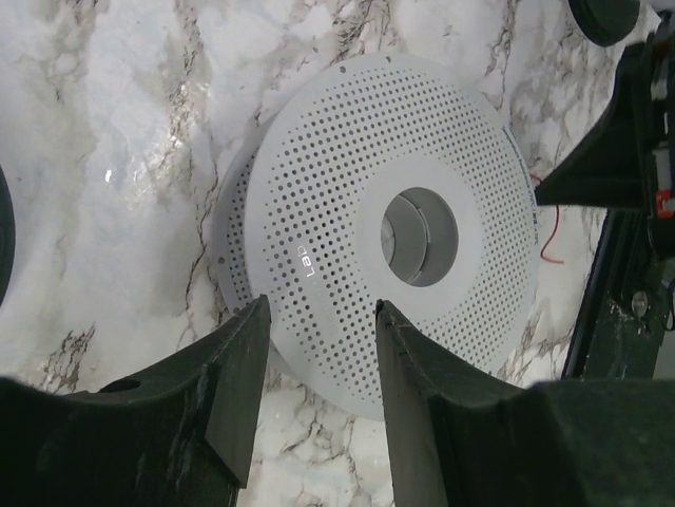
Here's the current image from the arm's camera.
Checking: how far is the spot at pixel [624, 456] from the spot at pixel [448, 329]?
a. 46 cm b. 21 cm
b
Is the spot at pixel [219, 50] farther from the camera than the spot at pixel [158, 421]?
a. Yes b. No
a
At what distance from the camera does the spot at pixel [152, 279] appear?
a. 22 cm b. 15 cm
a
